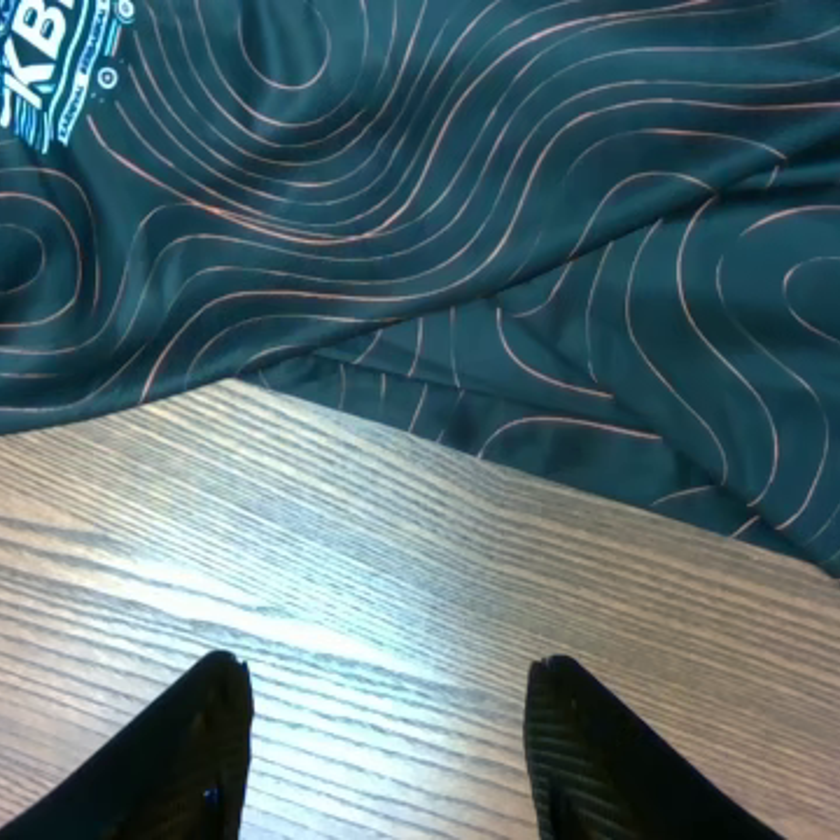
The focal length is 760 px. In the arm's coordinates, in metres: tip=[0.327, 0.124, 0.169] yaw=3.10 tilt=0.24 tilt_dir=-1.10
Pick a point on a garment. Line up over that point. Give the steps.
Garment: at (684, 246)
Going straight down, the gripper lands at: (449, 408)
Gap right in the picture ≈ 0.075 m
Gap up in the picture ≈ 0.056 m
Picture right, in the arm's axes = (cos(yaw), sin(yaw)) = (cos(3.10), sin(3.10)) = (-0.999, 0.042)
Picture up, in the arm's axes = (-sin(yaw), cos(yaw)) = (-0.042, -0.999)
Move = gap right * picture right + gap up * picture up = 0.075 * (-0.999, 0.042) + 0.056 * (-0.042, -0.999) = (-0.077, -0.053) m
Target = tip + move = (0.327, 0.124) + (-0.077, -0.053) = (0.250, 0.071) m
Distance to move = sqrt((-0.077)^2 + (-0.053)^2) = 0.093 m
Already lined up (within 0.02 m)? 0.093 >= 0.02, so no
